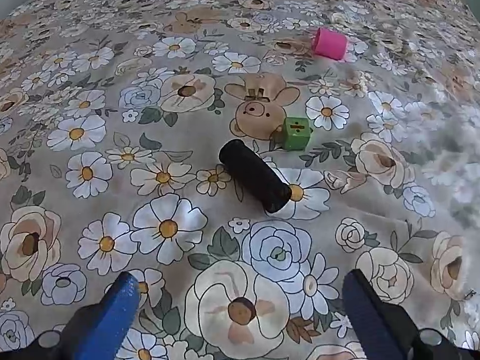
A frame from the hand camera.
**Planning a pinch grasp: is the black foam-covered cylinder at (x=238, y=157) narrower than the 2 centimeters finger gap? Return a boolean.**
false

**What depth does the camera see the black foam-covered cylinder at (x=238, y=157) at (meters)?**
Maybe 0.317 meters.

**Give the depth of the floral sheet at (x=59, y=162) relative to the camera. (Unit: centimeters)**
Roughly 33.1 centimeters from the viewpoint.

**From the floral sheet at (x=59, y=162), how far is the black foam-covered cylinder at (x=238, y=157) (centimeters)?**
22.3 centimeters or so.

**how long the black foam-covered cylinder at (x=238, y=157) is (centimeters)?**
I'd put the black foam-covered cylinder at (x=238, y=157) at 8.9 centimeters.

